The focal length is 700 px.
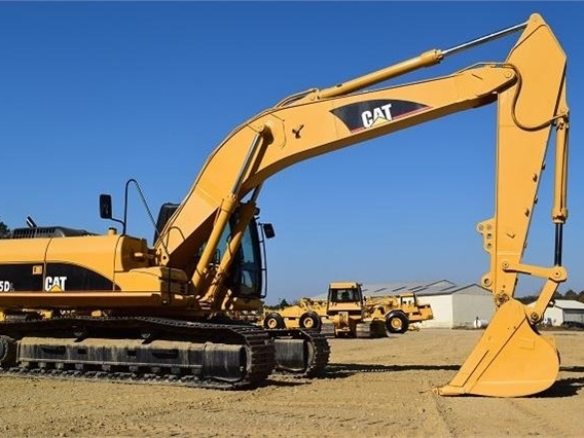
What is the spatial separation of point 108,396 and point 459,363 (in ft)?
28.0

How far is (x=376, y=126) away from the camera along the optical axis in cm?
1110

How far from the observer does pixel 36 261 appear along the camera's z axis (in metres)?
12.1

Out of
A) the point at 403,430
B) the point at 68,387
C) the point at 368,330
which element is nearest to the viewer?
the point at 403,430

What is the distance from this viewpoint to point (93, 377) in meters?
11.5

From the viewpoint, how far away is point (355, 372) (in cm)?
1311

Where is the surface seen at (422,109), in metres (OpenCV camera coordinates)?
(2.01, -1.69, 10.84)

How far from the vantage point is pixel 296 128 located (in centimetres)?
1164

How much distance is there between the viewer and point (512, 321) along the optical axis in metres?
9.38

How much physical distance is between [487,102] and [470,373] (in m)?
4.11

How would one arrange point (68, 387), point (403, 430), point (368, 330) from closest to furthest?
point (403, 430) < point (68, 387) < point (368, 330)

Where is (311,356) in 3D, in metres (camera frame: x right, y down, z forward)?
(0.33, 2.38, 12.17)

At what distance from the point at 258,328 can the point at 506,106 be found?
5160 millimetres

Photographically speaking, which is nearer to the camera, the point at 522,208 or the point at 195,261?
the point at 522,208

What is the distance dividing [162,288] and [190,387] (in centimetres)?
162

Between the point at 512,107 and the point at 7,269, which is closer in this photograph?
the point at 512,107

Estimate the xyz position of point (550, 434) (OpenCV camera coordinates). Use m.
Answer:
(2.49, 2.07, 6.77)

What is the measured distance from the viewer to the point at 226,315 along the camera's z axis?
12.5 metres

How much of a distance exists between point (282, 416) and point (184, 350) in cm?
347

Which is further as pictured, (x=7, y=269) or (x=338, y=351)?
(x=338, y=351)

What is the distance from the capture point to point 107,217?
1112 centimetres

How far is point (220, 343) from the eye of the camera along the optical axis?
1086 centimetres

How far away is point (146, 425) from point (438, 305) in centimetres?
6956
